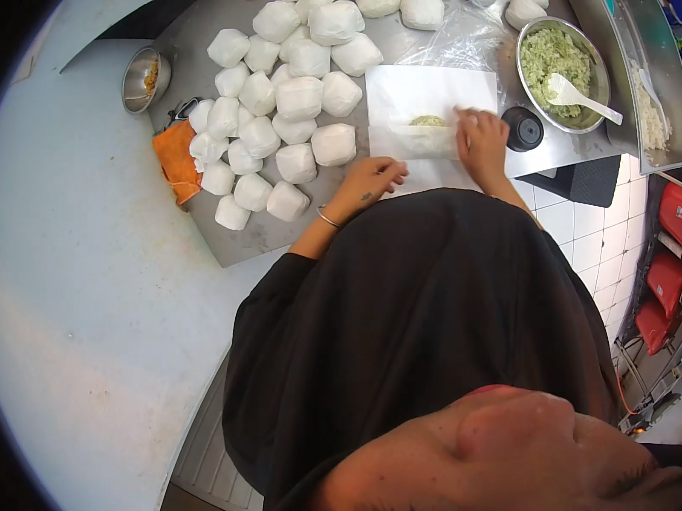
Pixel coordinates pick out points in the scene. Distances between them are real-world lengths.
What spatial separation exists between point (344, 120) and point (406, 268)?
37.4 centimetres

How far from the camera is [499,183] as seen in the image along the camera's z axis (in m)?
0.358

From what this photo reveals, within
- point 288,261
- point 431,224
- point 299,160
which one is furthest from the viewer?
point 299,160

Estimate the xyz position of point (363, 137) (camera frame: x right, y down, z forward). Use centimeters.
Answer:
(3.8, -22.7, 46.5)

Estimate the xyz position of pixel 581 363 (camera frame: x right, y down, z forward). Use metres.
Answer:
(0.183, 0.088, 0.125)

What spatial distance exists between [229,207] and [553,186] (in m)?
1.141

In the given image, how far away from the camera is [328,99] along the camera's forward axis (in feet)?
1.300

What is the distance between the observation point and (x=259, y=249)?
628 millimetres

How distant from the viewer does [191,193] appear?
1.917 feet

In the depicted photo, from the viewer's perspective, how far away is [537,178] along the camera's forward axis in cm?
79.9

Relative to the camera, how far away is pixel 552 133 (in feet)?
1.205

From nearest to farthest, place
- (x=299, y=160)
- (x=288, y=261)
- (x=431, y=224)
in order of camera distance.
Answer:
1. (x=431, y=224)
2. (x=288, y=261)
3. (x=299, y=160)

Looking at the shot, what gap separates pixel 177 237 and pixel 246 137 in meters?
0.326

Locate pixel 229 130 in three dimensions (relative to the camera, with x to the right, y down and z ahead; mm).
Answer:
(-220, -235, 426)

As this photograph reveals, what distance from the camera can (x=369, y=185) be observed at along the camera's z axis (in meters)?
0.371

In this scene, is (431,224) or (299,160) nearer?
(431,224)

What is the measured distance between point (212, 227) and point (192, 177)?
15.7cm

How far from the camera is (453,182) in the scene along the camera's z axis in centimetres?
47.1

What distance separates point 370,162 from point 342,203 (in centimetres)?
8.6

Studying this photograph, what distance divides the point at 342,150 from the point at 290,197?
0.143m

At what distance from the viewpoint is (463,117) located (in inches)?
13.91

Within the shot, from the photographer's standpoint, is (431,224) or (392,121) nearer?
(431,224)
